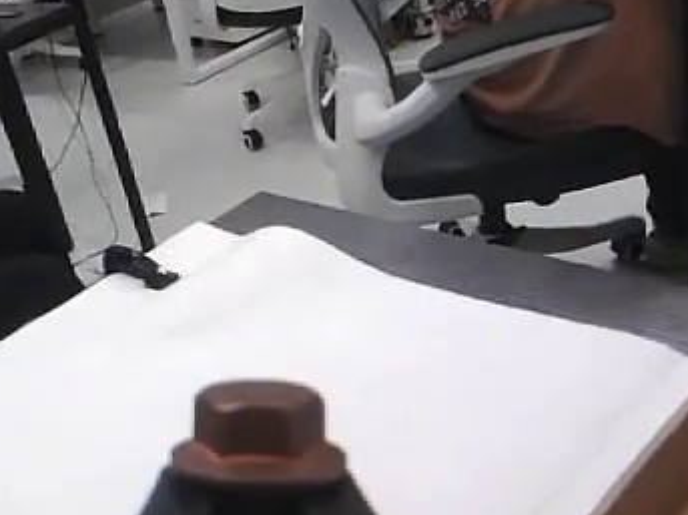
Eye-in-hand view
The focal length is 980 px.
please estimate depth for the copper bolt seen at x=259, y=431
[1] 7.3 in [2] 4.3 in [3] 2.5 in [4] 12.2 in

2

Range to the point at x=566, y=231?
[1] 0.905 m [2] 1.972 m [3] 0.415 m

2

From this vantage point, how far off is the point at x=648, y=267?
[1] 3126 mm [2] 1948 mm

2

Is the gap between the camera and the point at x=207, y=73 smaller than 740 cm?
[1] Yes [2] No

1

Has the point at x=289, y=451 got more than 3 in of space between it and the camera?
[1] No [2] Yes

2

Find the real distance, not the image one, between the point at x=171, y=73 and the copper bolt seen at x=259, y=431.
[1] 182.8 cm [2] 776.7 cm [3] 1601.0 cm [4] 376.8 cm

4

